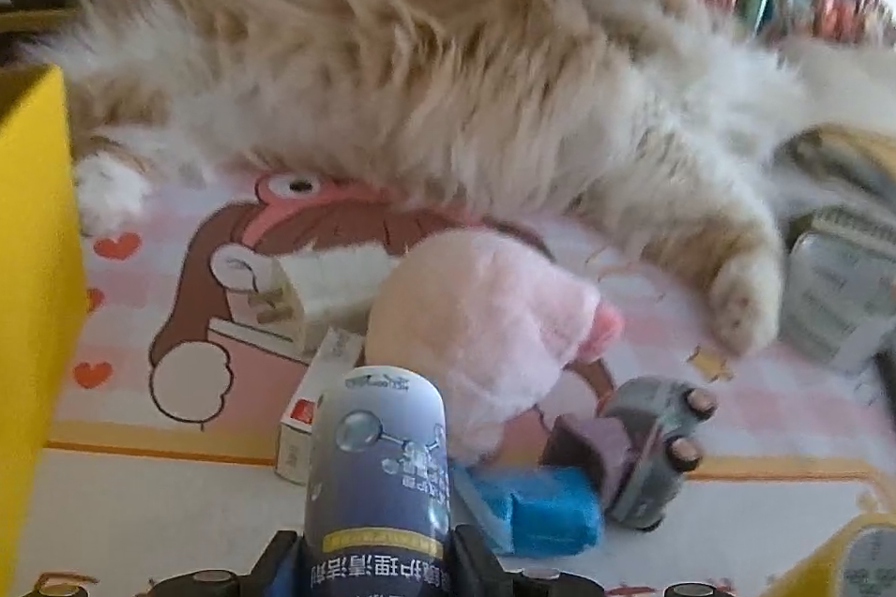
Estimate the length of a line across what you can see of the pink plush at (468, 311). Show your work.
Actual span ≈ 7.0 cm
Opposite edges: (410, 249), (546, 395)
Apparent span = √((546 − 410)² + (395 − 249)²) = 200 px
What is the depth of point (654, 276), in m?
0.387
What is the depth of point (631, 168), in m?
0.374
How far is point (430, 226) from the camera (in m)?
0.384
